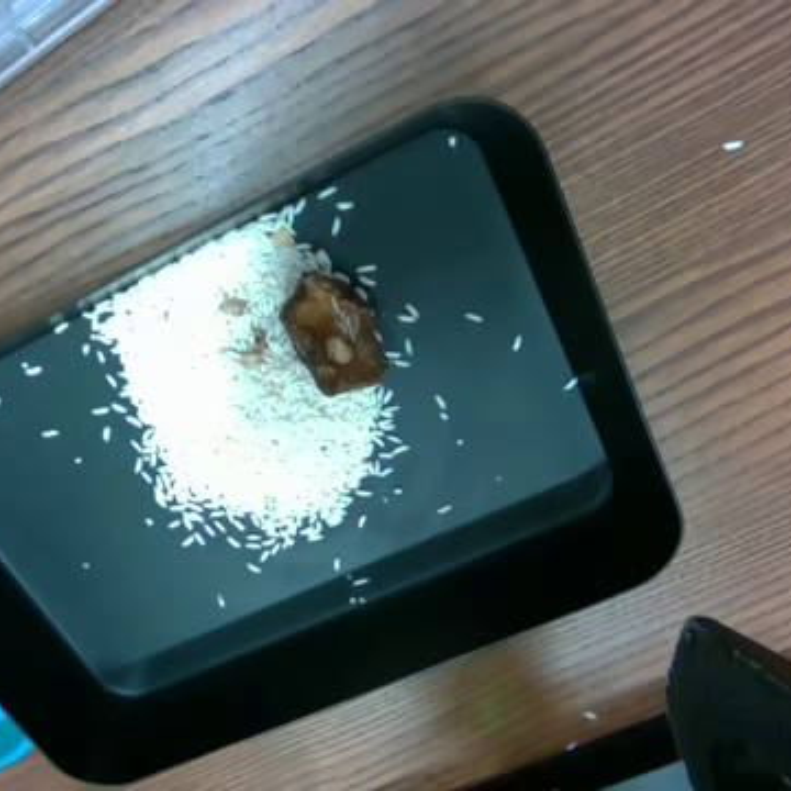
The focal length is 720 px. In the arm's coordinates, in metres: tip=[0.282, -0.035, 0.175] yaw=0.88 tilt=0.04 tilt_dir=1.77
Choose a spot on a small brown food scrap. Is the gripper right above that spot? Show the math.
Small brown food scrap: pixel (328, 319)
Spot straight below the gripper: (316, 313)
Gap right in the picture ≈ 0.004 m
Gap up in the picture ≈ -0.002 m
Picture right, in the arm's axes = (cos(yaw), sin(yaw)) = (cos(0.88), sin(0.88)) = (0.637, 0.771)
Picture up, in the arm's axes = (-sin(yaw), cos(yaw)) = (-0.771, 0.637)
Move = gap right * picture right + gap up * picture up = 0.004 * (0.637, 0.771) + (-0.002) * (-0.771, 0.637) = (0.004, 0.002) m
New position = tip + move = (0.282, -0.035) + (0.004, 0.002) = (0.286, -0.033) m
Length of the move = sqrt(0.004^2 + 0.002^2) = 0.004 m
Lined up (within 0.02 m)? 0.004 < 0.02, so yes
